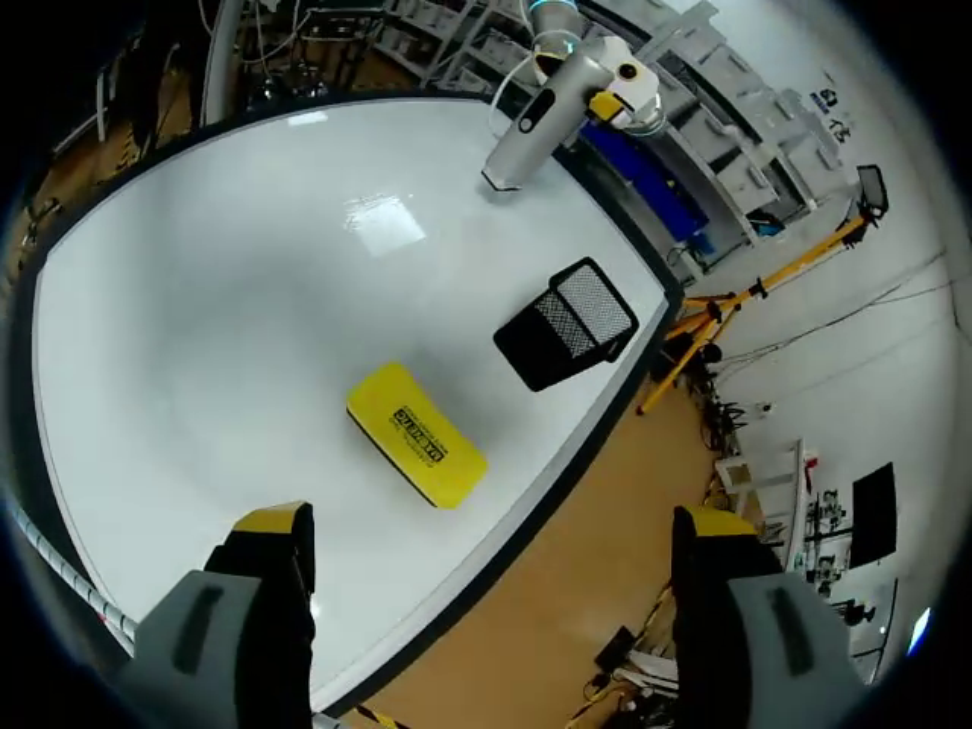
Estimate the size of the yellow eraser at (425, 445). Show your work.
True size ≈ 10.7 cm
Opposite edges: (366, 379), (467, 492)
Size in pixels = √((467 − 366)² + (492 − 379)²) = 152 px
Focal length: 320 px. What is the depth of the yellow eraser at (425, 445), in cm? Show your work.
Depth = focal length × true size ÷ size in pixels = 320 × 10.7 ÷ 152 = 22.5 cm
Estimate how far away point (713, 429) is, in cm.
198.4
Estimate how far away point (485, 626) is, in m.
0.87
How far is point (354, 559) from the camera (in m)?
0.18
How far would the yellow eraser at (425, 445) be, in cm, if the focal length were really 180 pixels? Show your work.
Depth = focal length × true size ÷ size in pixels = 180 × 10.7 ÷ 152 = 12.7 cm
